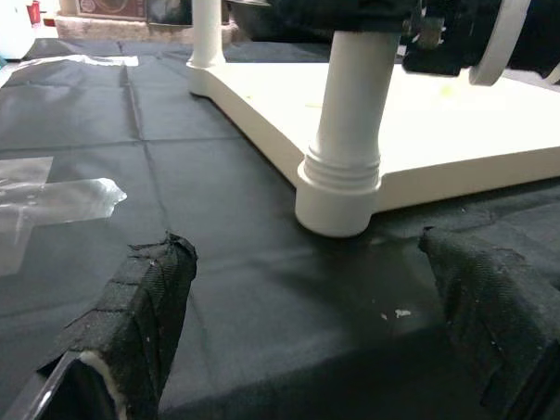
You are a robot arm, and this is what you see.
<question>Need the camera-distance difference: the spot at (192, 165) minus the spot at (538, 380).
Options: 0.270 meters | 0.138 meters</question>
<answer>0.270 meters</answer>
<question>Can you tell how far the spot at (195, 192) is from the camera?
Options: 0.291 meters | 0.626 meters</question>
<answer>0.291 meters</answer>
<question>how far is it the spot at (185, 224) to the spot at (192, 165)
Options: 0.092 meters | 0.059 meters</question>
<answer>0.092 meters</answer>
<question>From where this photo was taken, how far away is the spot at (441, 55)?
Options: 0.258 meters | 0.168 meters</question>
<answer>0.168 meters</answer>
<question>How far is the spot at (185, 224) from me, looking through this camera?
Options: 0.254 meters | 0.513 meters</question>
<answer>0.254 meters</answer>
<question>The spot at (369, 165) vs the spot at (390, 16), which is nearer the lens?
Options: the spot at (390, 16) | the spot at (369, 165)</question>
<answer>the spot at (390, 16)</answer>
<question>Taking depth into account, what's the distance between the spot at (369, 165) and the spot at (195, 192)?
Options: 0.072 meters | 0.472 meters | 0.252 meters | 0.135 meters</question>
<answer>0.135 meters</answer>
